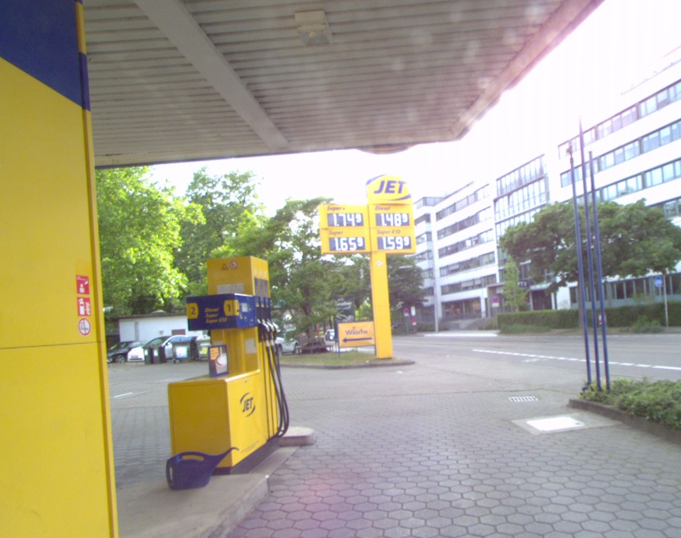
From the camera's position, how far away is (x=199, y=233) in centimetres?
6516

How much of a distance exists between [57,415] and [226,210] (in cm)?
5936

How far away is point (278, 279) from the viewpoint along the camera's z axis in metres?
24.9

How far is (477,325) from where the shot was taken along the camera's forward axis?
58298mm

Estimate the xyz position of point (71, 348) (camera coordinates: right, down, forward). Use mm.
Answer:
(-1363, 428, 2817)

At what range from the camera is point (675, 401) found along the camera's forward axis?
5562 mm

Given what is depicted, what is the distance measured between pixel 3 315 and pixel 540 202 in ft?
190

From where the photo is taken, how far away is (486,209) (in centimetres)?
6724

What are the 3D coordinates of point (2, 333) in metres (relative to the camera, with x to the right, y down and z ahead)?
(-1.45, 0.30, 2.44)

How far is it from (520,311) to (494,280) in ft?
72.9

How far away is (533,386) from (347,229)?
11.3 metres

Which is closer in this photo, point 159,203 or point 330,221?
point 330,221

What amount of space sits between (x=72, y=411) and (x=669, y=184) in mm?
46357

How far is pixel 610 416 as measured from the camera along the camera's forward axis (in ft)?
21.7

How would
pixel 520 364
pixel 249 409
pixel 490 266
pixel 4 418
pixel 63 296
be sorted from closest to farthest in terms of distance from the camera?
1. pixel 4 418
2. pixel 63 296
3. pixel 249 409
4. pixel 520 364
5. pixel 490 266

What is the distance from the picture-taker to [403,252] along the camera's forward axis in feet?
69.3

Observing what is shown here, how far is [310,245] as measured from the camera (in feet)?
96.8

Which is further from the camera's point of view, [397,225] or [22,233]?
[397,225]

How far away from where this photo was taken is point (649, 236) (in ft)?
92.3

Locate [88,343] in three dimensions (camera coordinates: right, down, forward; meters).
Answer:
(-1.34, 0.42, 2.93)

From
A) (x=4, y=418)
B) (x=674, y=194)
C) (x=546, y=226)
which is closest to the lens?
(x=4, y=418)

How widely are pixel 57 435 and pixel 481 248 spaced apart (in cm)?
6946
